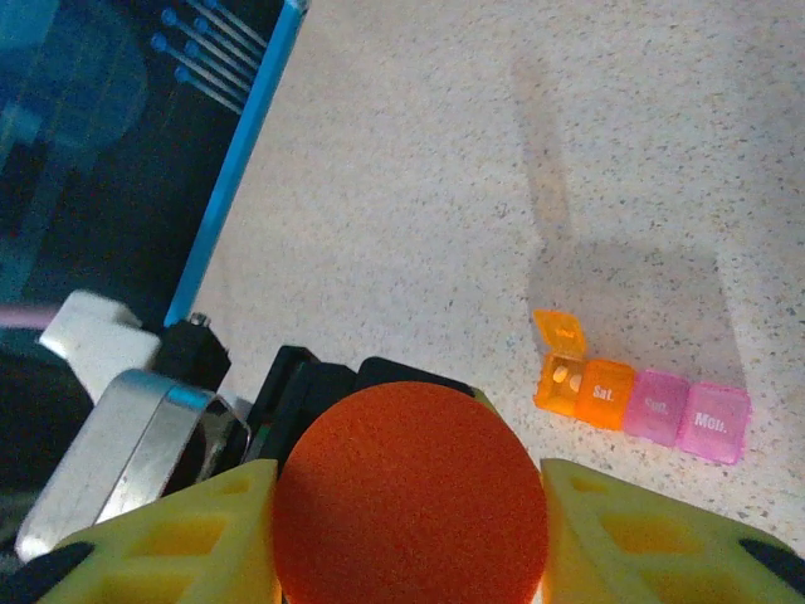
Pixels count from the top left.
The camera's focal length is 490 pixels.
the round orange-red cap at (409,497) distance from fingertips: 10 mm
